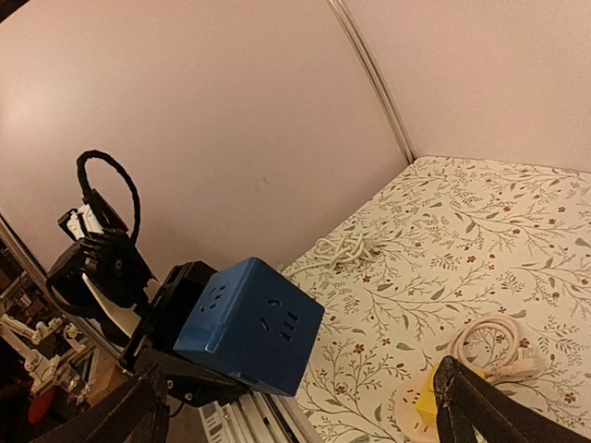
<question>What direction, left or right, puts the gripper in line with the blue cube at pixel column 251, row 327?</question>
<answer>Should be left.</answer>
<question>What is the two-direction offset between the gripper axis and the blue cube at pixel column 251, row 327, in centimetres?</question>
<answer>It's 2.4 cm left and 2.4 cm down.</answer>
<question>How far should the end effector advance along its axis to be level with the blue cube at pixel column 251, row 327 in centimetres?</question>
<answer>Around 5.1 cm forward.</answer>
